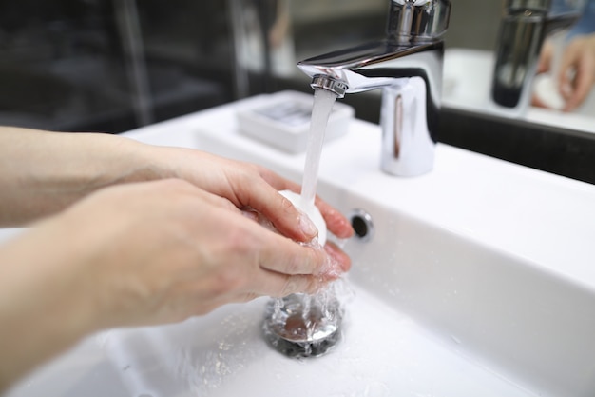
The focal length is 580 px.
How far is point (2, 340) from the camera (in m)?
0.314
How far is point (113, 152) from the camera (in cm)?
47.0
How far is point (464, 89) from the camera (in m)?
0.714
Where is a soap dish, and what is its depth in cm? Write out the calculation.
Position in the image: (288, 120)
Endpoints: (238, 118), (348, 121)
Apparent size = sqrt((348 - 238)^2 + (121 - 118)^2) = 110 px
Real size ≈ 12.0 cm
Depth = focal length * real size / apparent size = 580 * 12.0 / 110 = 63.3 cm
